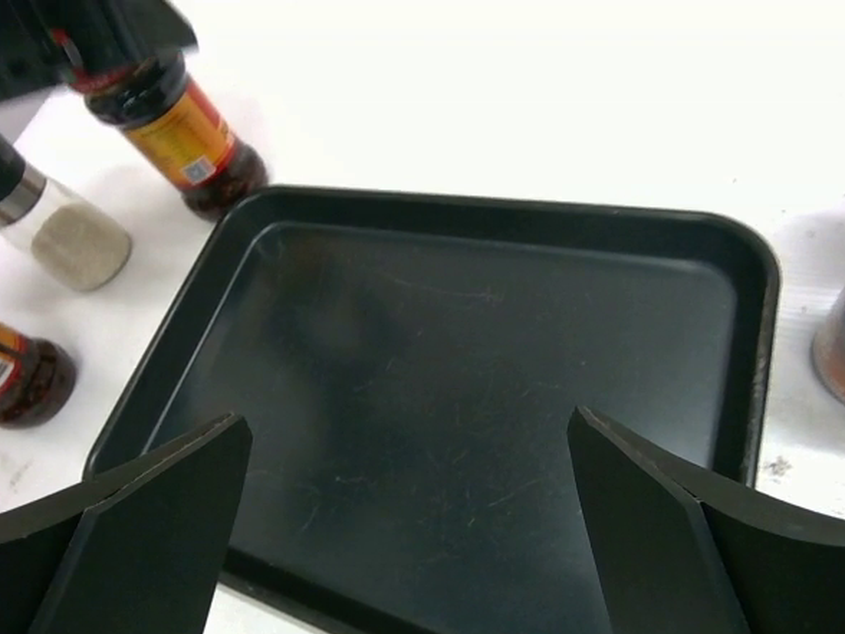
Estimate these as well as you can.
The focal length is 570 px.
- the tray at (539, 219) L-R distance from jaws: Right by 70 millimeters.
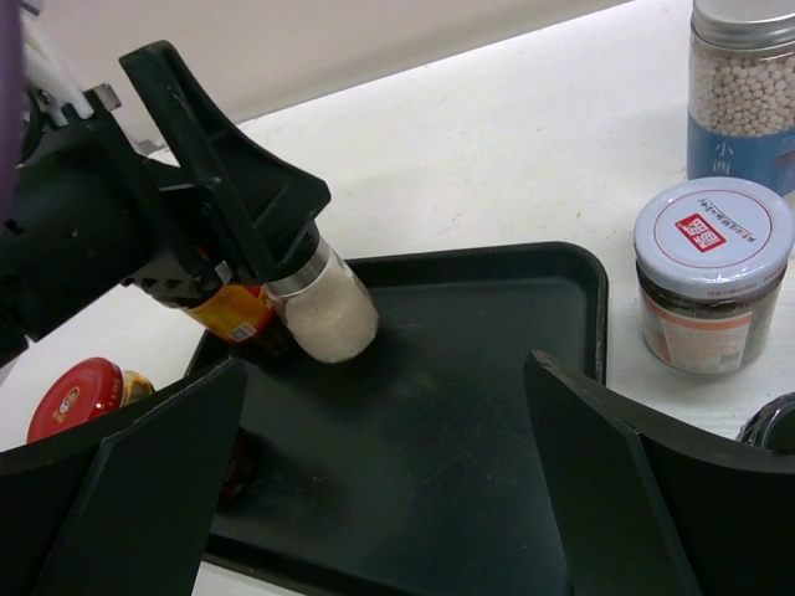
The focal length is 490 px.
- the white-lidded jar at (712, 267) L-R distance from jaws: Right by 137 millimeters.
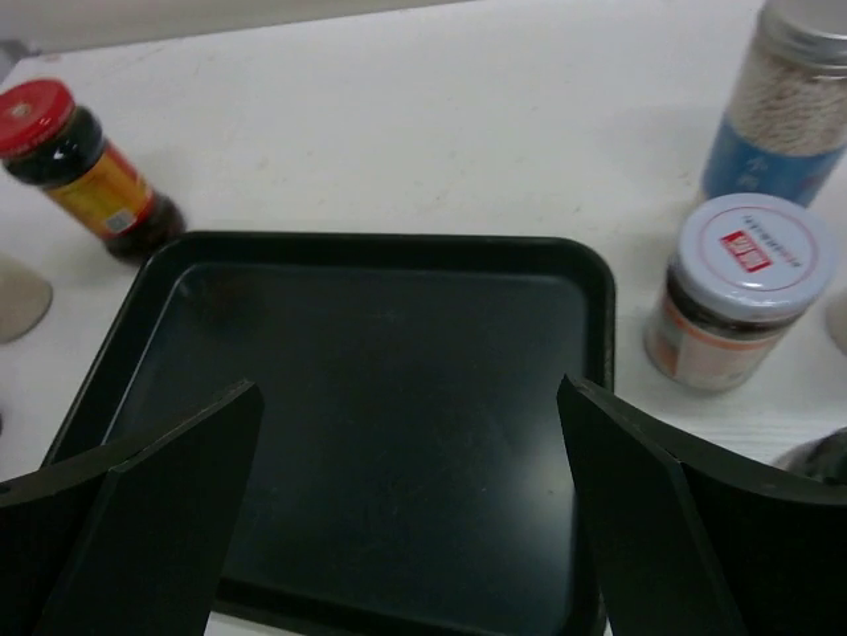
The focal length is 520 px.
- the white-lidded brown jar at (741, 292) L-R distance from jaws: Right by 135 millimeters.
